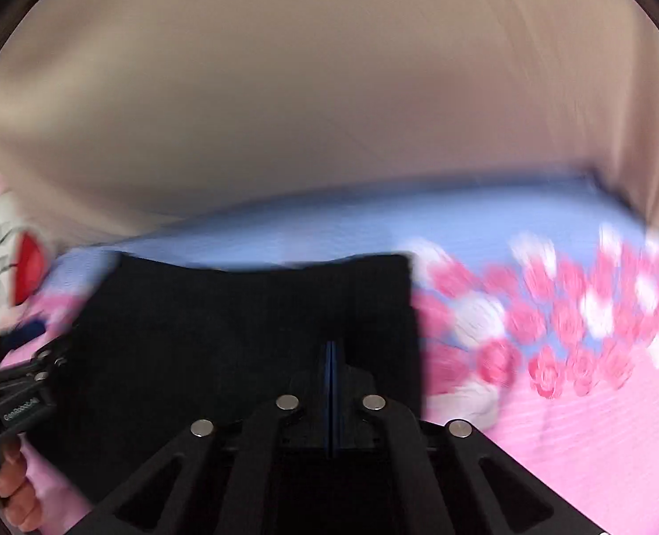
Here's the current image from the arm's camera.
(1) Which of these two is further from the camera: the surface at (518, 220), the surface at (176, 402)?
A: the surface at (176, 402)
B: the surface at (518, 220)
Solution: B
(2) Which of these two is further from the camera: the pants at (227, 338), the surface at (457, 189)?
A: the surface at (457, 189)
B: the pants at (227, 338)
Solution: A
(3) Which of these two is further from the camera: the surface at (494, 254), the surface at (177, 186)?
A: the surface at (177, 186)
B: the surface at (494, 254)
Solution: A
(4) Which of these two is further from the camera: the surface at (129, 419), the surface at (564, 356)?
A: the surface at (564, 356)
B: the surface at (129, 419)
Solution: B
